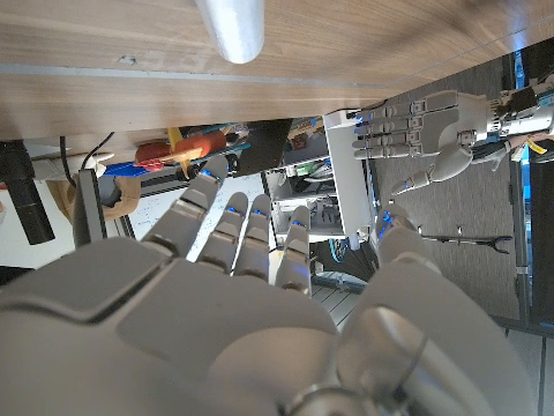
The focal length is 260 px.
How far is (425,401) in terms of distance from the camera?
50 mm

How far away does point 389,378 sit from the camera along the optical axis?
52 millimetres

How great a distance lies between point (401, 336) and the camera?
0.174 feet

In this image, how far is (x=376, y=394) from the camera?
0.054 meters

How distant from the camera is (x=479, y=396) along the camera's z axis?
0.049 metres
